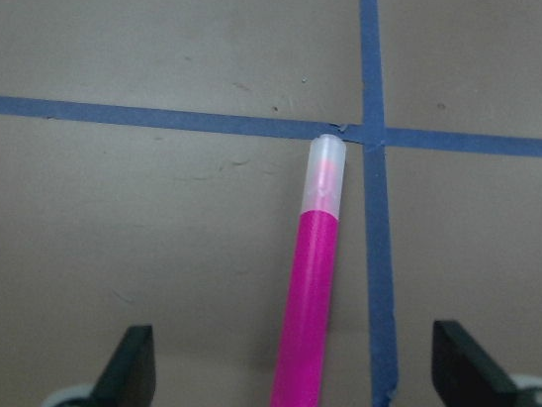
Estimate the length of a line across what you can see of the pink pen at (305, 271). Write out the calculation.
Actual span: about 1.6 cm
Opposite edges: (291, 269), (332, 275)
Span in pixels = sqrt((332 - 291)^2 + (275 - 269)^2) = 41 px
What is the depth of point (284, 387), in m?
0.16
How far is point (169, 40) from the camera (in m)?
0.24
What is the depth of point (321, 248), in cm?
17.7
